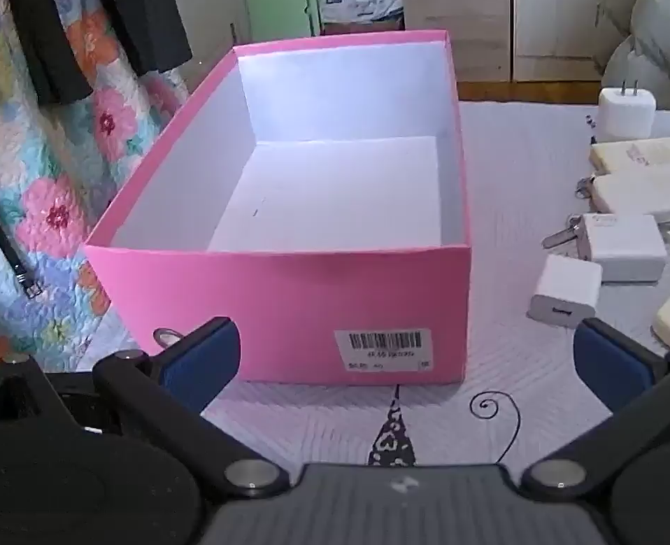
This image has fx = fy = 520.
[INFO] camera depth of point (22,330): 86.8 cm.
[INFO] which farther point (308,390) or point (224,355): Point (308,390).
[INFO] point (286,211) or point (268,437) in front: Point (268,437).
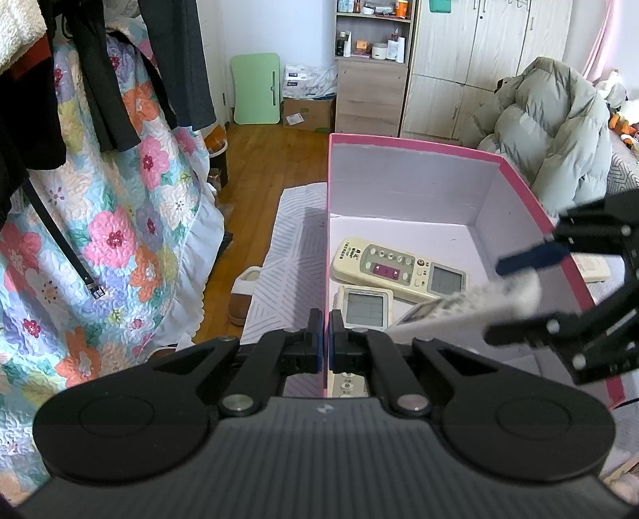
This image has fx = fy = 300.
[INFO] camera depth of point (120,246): 60.3 cm.
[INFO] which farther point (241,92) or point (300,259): Point (241,92).
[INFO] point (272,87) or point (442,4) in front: Point (442,4).
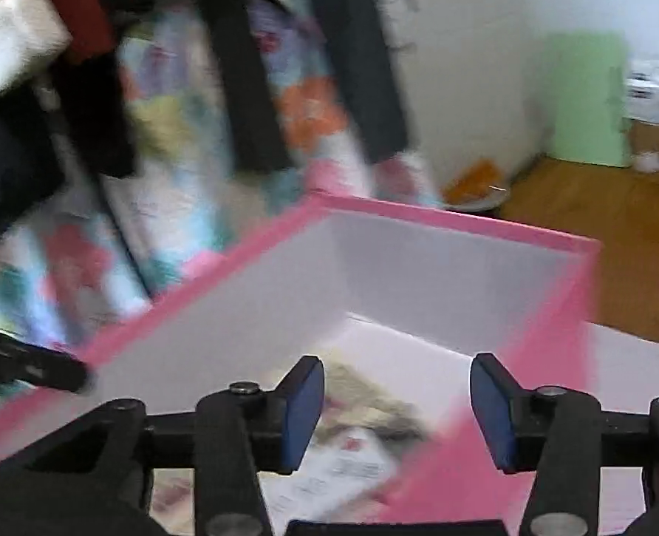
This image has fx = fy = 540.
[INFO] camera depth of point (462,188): 163.2 cm.
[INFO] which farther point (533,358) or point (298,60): Point (298,60).
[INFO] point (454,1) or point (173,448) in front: Point (173,448).
